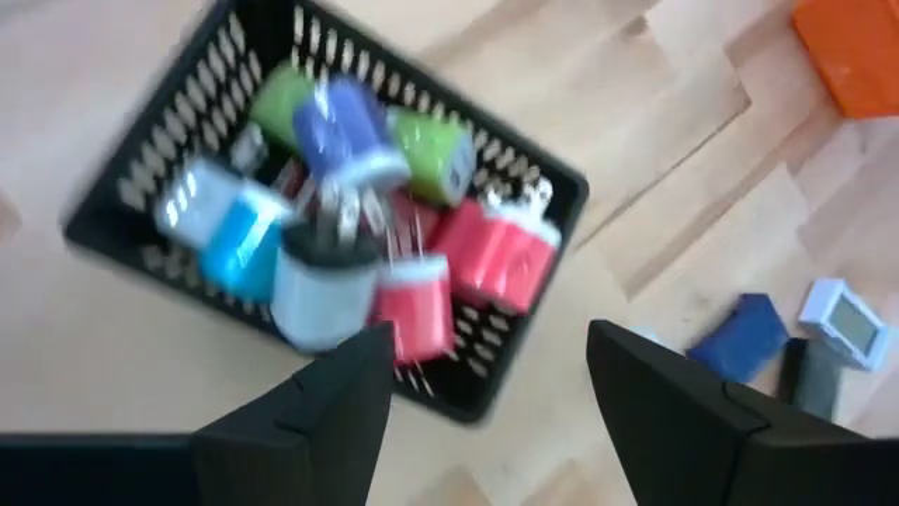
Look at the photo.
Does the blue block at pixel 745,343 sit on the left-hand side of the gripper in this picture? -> no
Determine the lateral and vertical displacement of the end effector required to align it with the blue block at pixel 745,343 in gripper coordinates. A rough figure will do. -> right by 6 inches, down by 3 inches
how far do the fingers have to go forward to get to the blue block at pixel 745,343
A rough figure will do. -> approximately 5 inches
